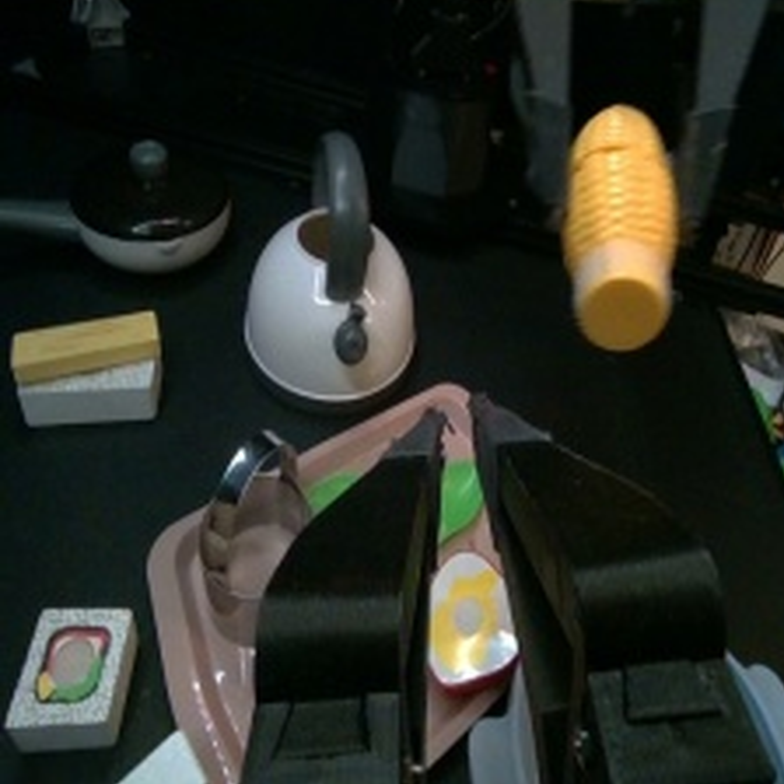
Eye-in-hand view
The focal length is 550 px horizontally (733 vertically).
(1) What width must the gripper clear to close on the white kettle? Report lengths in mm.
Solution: 99
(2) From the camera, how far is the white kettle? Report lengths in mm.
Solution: 346
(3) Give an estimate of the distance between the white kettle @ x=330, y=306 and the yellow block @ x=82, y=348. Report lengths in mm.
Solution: 148
